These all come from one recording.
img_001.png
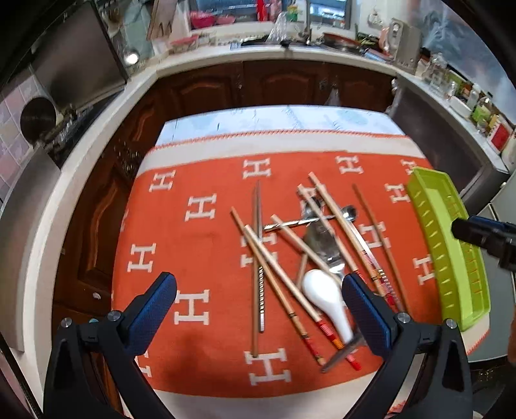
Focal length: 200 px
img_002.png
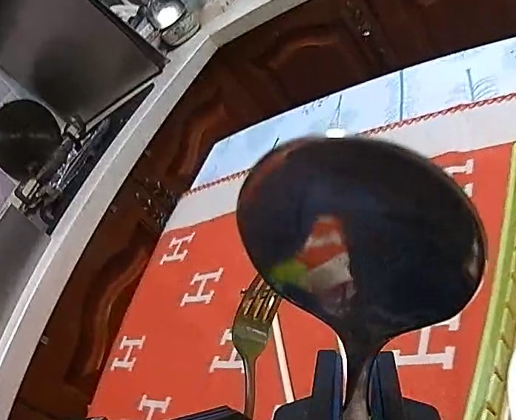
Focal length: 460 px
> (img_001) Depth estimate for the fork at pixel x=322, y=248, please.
about 24.1cm
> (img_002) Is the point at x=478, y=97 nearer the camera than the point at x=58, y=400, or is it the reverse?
the point at x=478, y=97
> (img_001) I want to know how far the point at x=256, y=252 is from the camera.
about 24.9cm
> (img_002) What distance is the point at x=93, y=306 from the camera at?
about 65.7cm
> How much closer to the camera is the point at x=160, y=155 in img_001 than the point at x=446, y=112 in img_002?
5.7cm
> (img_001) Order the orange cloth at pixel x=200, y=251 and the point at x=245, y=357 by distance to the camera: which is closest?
the point at x=245, y=357
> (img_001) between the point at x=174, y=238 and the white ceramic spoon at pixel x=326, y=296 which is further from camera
the point at x=174, y=238
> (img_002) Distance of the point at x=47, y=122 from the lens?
about 120.5cm
